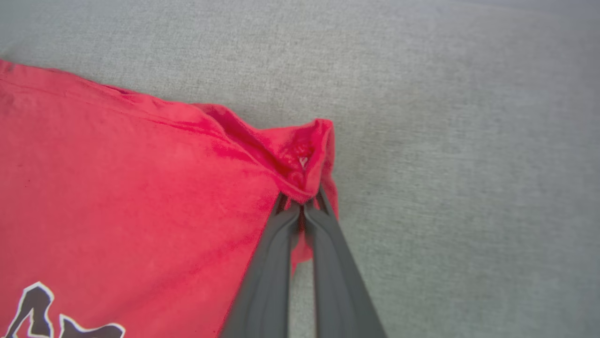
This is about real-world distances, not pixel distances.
The straight-line distance between pixel (310, 19) and pixel (216, 122) is 108 millimeters.
The depth of pixel (114, 227) is 150 millimeters.
Between pixel (54, 208) and pixel (164, 17), the one more in the foreground is pixel (54, 208).
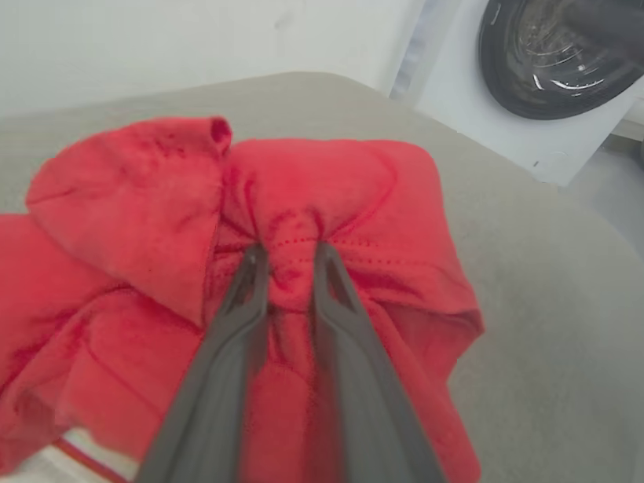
The straight-line distance between pixel (53, 18) and pixel (559, 438) is 596 millimeters.
The depth of pixel (53, 18) is 398 millimeters.
Between pixel (218, 98) and pixel (488, 281), the one more in the foreground is pixel (488, 281).
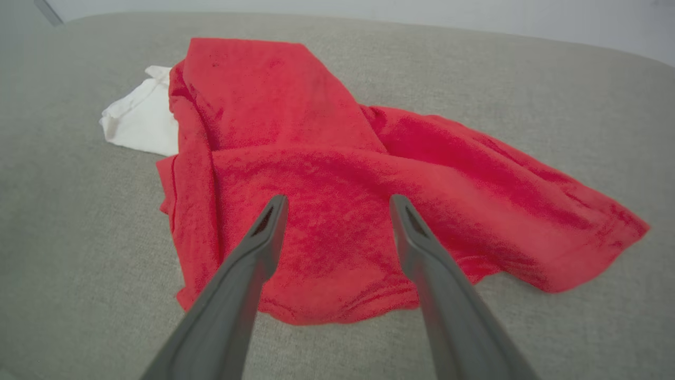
The straight-line distance between pixel (111, 31) and pixel (611, 49) is 746 millimeters.
The depth of pixel (519, 132) is 225 millimeters.
Between pixel (125, 354) and pixel (618, 57), the one more in the foreground is pixel (125, 354).
